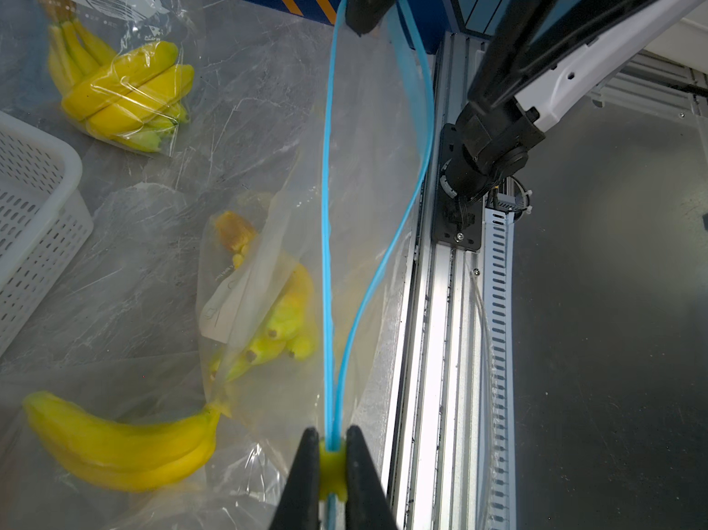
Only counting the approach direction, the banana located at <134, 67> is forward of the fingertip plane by 14.1 inches.
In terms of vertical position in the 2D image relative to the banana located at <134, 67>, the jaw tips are further down.
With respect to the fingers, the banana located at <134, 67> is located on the left.
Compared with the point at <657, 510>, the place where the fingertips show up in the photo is higher.
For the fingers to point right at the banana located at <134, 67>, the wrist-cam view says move up.
